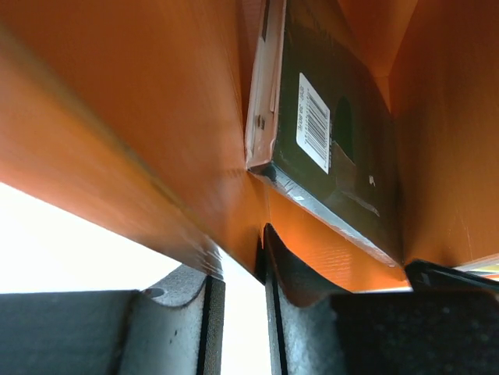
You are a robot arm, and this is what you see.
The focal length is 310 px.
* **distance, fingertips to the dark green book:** 2in.
